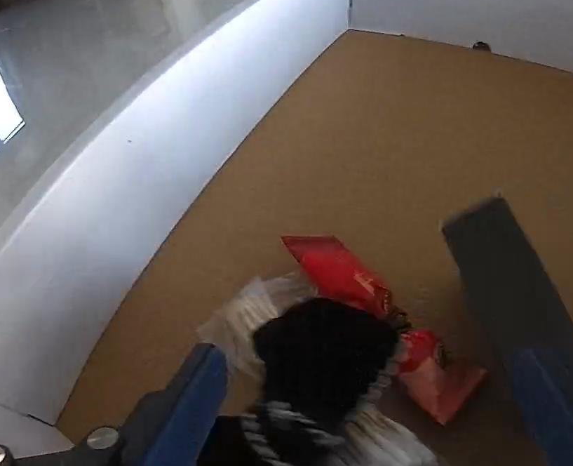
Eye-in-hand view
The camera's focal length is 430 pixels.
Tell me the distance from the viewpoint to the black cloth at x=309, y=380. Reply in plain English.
The image puts the black cloth at x=309, y=380 at a depth of 13.7 centimeters.

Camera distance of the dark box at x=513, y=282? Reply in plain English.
The dark box at x=513, y=282 appears at a camera distance of 14.2 centimeters.

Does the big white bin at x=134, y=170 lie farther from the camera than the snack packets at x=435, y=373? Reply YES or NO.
YES

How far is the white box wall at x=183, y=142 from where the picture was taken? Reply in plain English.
The estimated depth of the white box wall at x=183, y=142 from the camera is 25.8 centimeters.

